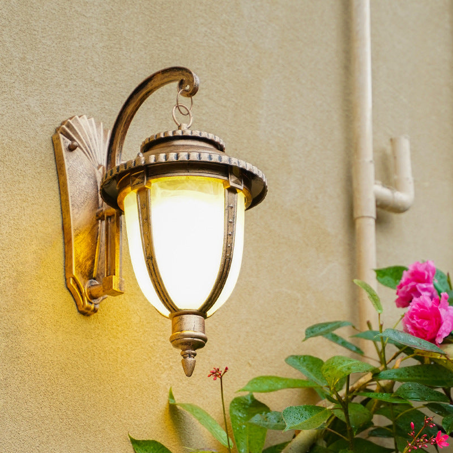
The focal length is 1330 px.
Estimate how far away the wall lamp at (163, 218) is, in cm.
156.3
